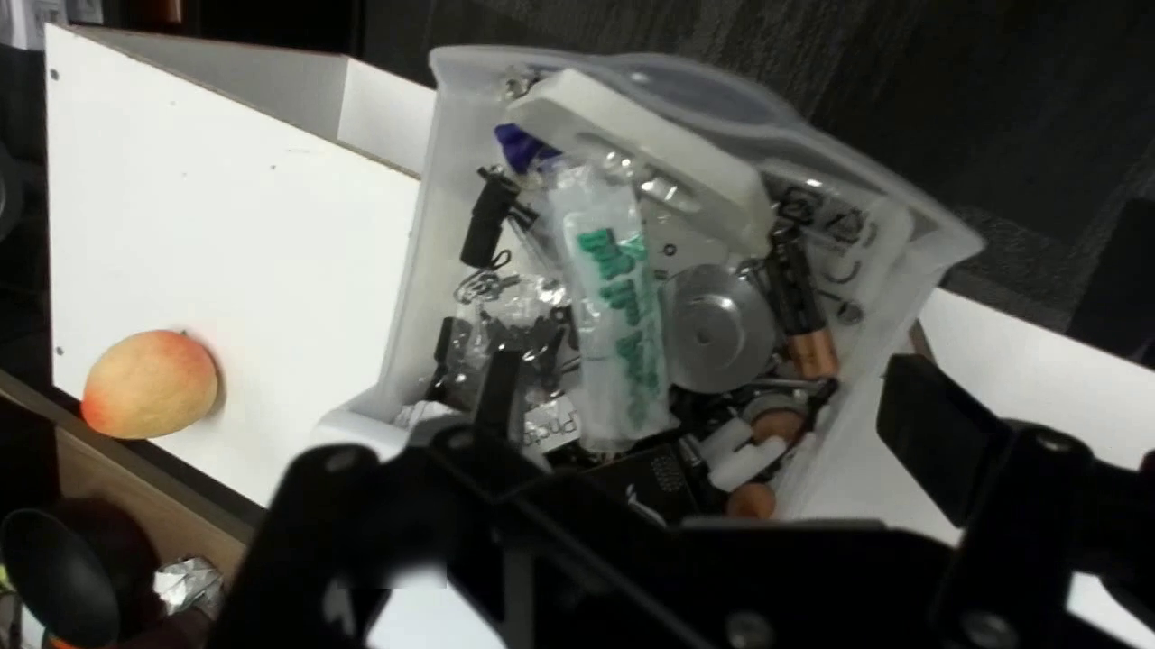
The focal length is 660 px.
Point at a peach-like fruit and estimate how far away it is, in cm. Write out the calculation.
Position in the image: (152, 386)
Edge pixels: (148, 332), (153, 438)
Apparent size = √((153 − 148)² + (438 − 332)²) = 106 px
Actual size ≈ 7.2 cm
Depth = focal length × actual size / apparent size = 660 × 7.2 / 106 = 44.8 cm
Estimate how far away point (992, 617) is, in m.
0.07
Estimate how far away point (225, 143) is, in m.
0.42
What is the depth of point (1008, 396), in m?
0.59
